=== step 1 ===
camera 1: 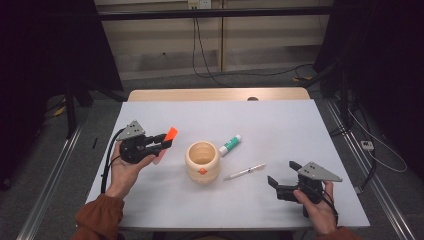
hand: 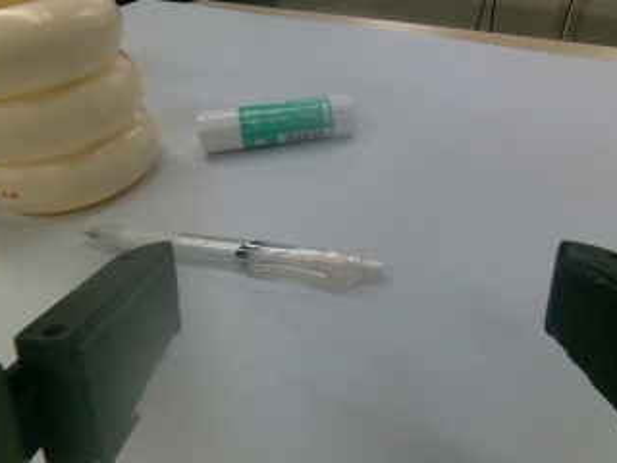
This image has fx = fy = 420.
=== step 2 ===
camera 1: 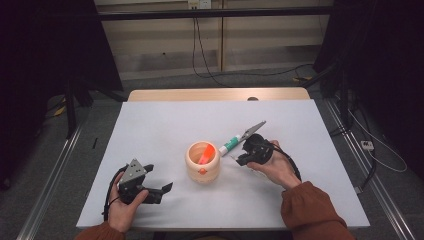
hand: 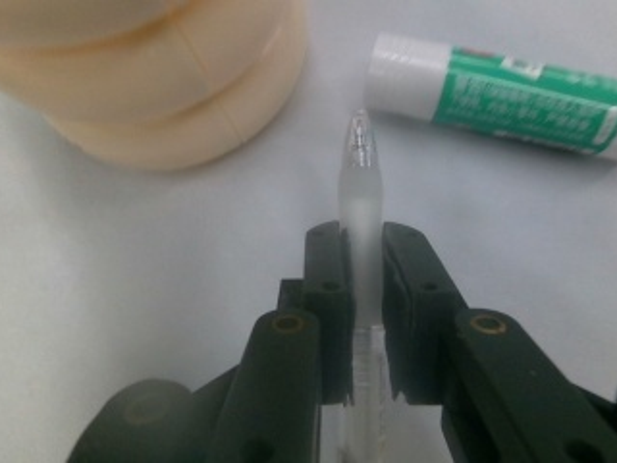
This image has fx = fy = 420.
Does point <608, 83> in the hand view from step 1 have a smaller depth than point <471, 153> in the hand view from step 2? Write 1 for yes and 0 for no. 0
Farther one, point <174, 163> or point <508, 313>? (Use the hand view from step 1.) Point <174, 163>.
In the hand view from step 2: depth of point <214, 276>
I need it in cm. Approximately 14.8 cm.
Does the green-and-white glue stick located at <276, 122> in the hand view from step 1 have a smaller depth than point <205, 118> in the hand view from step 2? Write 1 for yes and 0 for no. 0
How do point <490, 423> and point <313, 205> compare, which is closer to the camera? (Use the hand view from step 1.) Point <490, 423>.
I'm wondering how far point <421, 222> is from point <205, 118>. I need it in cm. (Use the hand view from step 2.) Approximately 8.0 cm.
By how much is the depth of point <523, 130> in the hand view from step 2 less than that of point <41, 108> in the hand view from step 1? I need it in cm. 5.8 cm.
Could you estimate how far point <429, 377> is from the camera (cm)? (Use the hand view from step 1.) Approximately 14.3 cm.
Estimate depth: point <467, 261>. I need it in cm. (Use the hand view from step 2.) Approximately 14.1 cm.
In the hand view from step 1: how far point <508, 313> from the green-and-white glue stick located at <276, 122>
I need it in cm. Approximately 16.7 cm.
